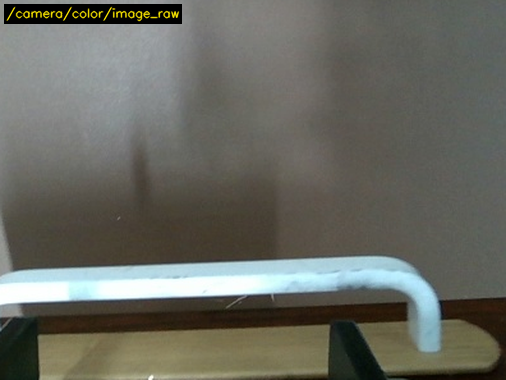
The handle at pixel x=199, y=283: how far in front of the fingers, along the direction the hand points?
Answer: 0.6 centimeters
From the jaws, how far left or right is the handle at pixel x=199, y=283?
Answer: Right 0.5 centimeters
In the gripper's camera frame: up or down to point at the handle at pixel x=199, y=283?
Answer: Up
